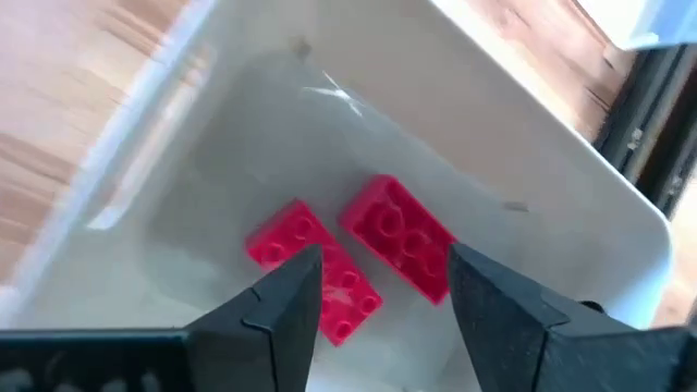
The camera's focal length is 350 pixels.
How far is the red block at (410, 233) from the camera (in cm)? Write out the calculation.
Real size ≈ 3.1 cm
Edge pixels: (386, 262), (428, 214)
Size in pixels = sqrt((428 - 386)^2 + (262 - 214)^2) = 64 px
Distance = focal length * real size / size in pixels = 350 * 3.1 / 64 = 17.0 cm
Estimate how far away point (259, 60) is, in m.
0.158
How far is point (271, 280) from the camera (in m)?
0.078
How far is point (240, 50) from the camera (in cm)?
15.6
